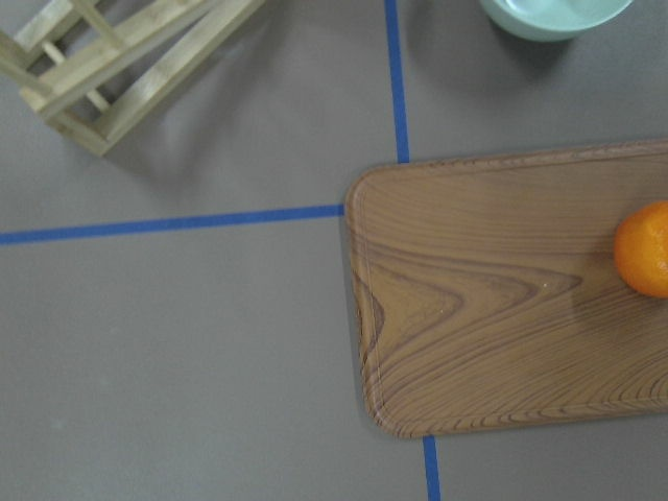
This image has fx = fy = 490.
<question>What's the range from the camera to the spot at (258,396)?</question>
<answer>approx. 39.8 cm</answer>
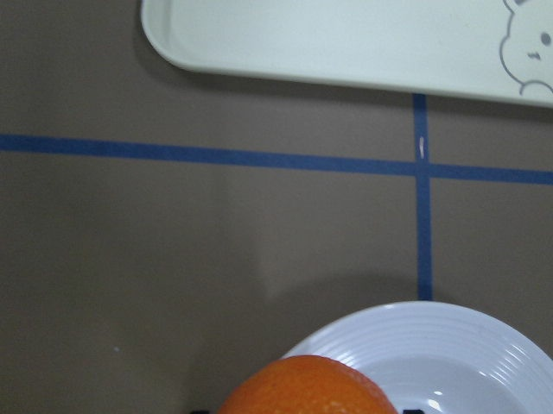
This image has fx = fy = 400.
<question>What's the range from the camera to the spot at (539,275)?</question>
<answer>approx. 27.2 cm</answer>
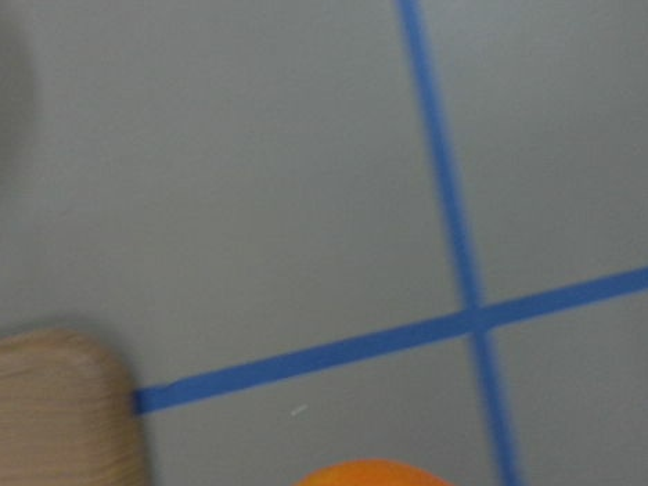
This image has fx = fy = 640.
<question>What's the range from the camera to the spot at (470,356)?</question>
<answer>approx. 30.6 cm</answer>
